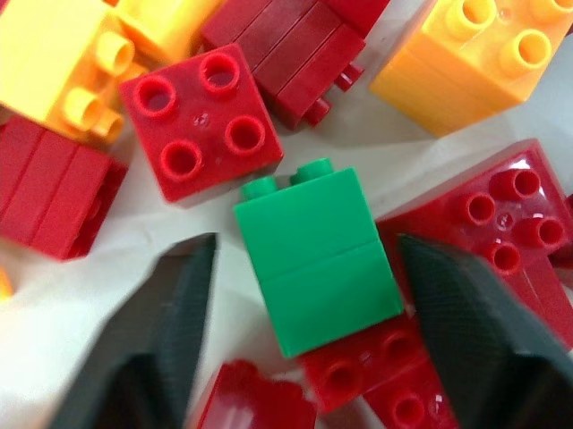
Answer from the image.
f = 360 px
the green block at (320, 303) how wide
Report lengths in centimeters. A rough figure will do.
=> That'd be about 2 centimeters.
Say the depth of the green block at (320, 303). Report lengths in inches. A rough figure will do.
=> Maybe 3 inches.
